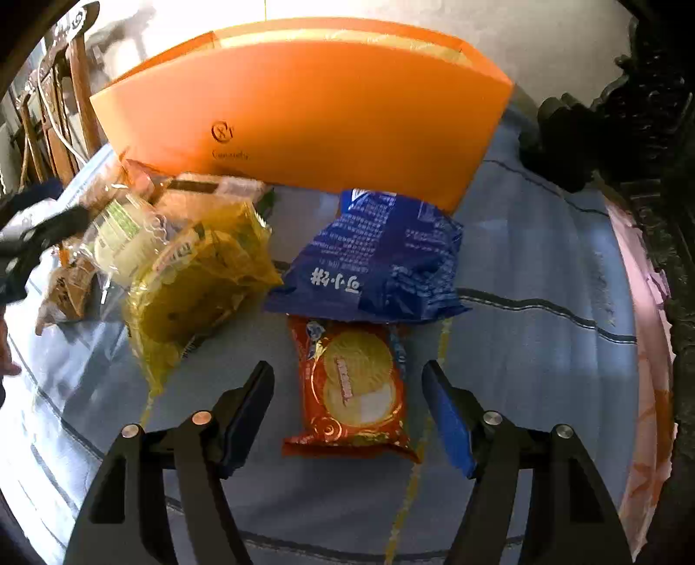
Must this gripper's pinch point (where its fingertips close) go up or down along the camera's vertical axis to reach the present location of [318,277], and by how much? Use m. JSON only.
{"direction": "up", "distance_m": 0.045}

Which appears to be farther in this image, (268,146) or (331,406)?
(268,146)

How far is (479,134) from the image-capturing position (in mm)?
117

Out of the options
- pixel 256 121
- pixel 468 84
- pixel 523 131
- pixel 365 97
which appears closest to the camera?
pixel 468 84

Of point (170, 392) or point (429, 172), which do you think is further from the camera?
point (429, 172)

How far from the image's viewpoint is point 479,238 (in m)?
0.179

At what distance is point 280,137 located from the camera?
0.147m

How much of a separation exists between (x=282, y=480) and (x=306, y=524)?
28mm

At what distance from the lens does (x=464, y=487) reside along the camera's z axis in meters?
0.107

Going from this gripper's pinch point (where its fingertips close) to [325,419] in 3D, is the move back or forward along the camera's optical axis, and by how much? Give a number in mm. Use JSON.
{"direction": "back", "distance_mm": 27}

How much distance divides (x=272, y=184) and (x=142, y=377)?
165mm

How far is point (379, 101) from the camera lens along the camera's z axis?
0.115 m

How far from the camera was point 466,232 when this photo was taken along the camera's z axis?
18.1 cm

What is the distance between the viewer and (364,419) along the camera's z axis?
10.3cm

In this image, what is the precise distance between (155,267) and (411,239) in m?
0.128

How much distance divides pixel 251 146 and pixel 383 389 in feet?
0.560

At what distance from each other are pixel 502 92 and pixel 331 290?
13.6cm

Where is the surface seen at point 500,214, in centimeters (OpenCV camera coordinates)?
(12.8, -6.9, 19.4)

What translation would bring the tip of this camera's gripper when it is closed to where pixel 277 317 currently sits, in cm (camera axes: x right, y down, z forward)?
(-4.1, -2.4, 1.6)

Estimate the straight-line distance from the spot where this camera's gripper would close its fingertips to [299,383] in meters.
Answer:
0.028

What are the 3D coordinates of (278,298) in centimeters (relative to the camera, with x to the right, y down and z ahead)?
(-3.2, 0.1, 12.0)

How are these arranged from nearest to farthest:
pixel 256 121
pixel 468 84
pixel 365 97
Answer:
pixel 468 84 < pixel 365 97 < pixel 256 121

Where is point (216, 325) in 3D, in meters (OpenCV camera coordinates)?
(-0.074, 0.017, 0.137)

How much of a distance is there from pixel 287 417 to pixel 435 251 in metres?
0.111

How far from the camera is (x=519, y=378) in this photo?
0.134 meters

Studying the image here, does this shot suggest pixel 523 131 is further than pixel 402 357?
Yes

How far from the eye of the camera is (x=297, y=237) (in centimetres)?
16.9
